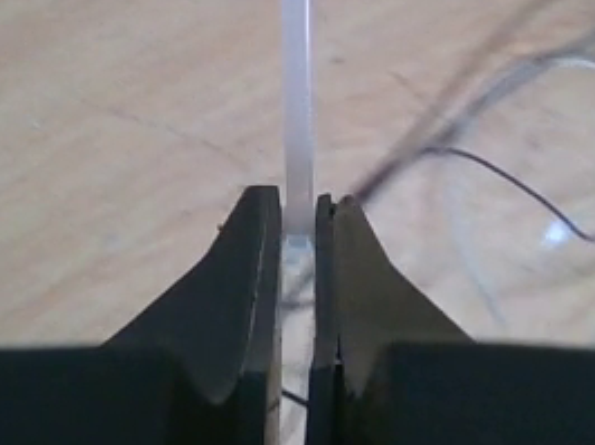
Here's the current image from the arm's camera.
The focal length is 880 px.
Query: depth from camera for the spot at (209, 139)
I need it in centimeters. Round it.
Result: 32 cm
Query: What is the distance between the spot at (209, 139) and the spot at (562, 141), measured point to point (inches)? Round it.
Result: 6 in
